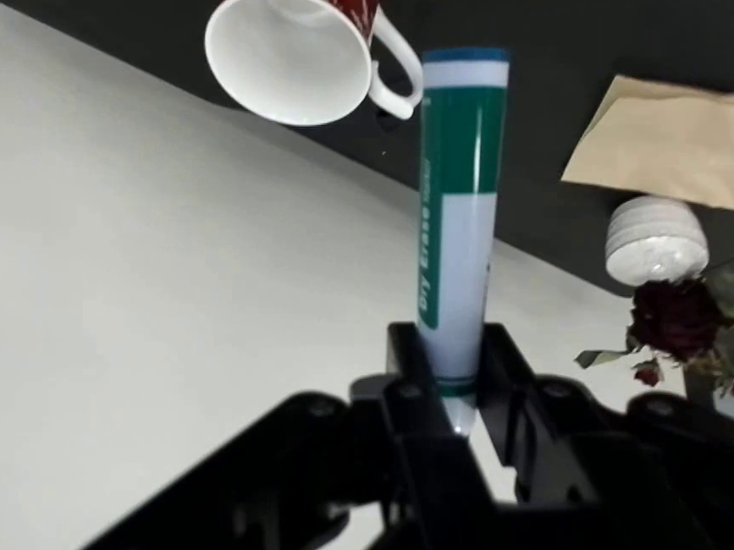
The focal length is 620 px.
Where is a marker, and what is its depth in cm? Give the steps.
Position in the image: (465, 142)
Edges: (419, 240), (492, 243)
Apparent span = √((492 - 419)² + (243 - 240)²) = 73 px
Physical span ≈ 1.7 cm
Depth = focal length × physical span / apparent span = 620 × 1.7 / 73 = 14.4 cm
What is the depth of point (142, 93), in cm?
58.9
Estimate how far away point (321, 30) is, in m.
0.360
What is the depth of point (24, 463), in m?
0.488
